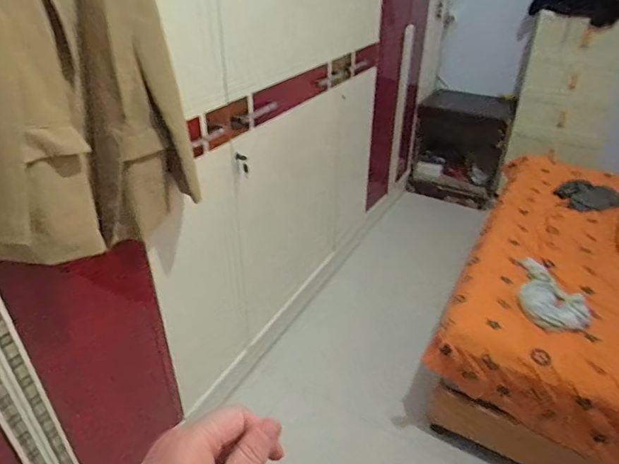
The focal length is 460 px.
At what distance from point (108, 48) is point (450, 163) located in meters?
2.270

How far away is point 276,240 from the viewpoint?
2.333m

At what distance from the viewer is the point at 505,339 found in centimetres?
141.2

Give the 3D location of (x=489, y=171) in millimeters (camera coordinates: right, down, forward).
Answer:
(1022, -343, 2583)

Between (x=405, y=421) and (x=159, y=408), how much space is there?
887mm

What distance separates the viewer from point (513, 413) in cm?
141.8

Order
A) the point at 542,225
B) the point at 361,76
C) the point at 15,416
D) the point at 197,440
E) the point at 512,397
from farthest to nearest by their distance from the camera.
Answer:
1. the point at 361,76
2. the point at 542,225
3. the point at 512,397
4. the point at 15,416
5. the point at 197,440

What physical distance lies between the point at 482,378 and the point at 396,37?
170.3 cm

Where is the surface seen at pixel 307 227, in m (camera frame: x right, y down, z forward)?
(-0.011, -0.024, 2.384)

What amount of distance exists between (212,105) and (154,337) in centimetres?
69.9

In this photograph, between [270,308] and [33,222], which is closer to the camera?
[33,222]

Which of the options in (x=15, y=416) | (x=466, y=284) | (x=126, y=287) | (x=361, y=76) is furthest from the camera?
(x=361, y=76)

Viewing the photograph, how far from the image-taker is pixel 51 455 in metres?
1.080

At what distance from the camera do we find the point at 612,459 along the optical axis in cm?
128.5

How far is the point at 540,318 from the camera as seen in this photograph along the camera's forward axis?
1455 millimetres

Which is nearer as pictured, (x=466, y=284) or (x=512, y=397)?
(x=512, y=397)

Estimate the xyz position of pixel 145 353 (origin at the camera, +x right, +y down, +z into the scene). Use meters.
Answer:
(-0.479, 0.354, 1.329)

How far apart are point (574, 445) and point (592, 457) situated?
0.055 meters

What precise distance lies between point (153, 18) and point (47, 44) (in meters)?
0.251

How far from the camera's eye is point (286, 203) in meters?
2.252

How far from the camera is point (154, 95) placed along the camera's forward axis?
3.258 feet

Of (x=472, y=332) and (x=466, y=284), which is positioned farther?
(x=466, y=284)

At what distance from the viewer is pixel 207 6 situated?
1188 mm
